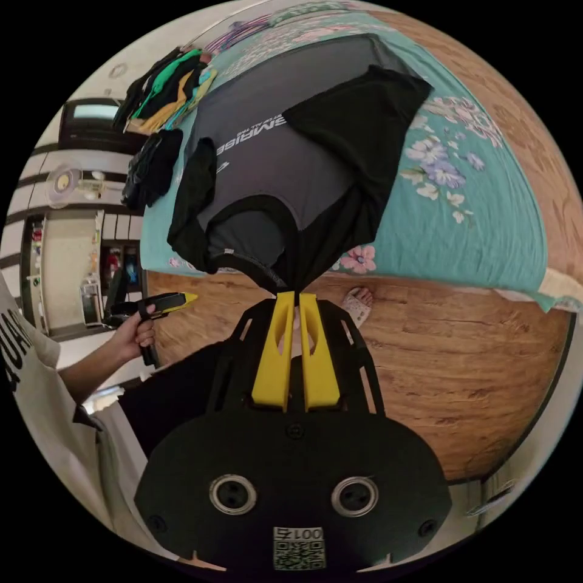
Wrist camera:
<question>If I drew a straight line from point (251,196) to point (205,197), how long would it be? [inches] Just the number.</question>
<answer>6.3</answer>
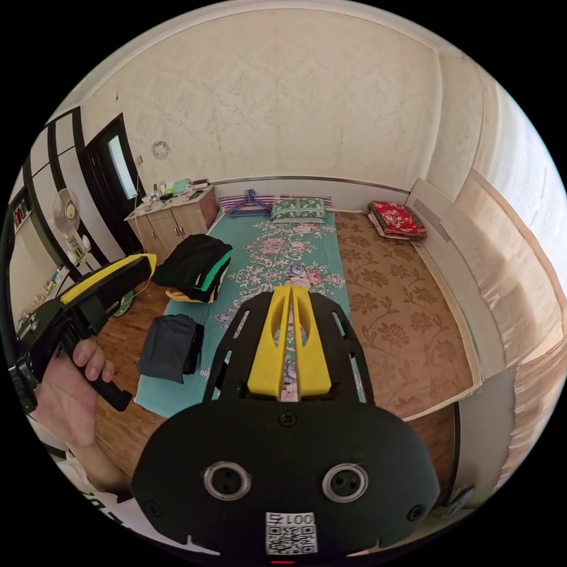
<question>If I drew a straight line from point (348,217) to point (201,359), how long would it be? [inches] Just the number.</question>
<answer>90.3</answer>
